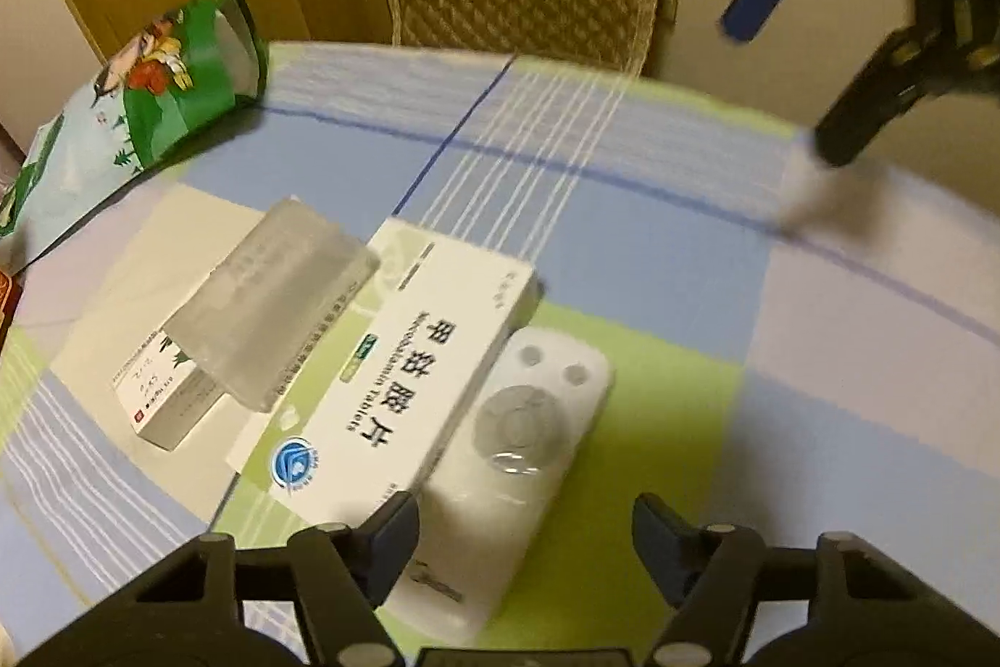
What's the minimum gripper opening that fits around the white remote?
Just about 3.9 cm.
i need the depth for the white remote
Somewhere near 17.1 cm.
Give me the direct distance from the white remote at (490, 490) to the box at (361, 428).
Estimated: 4.7 cm.
At what distance from the camera does the box at (361, 428) appear?
17.4 cm.
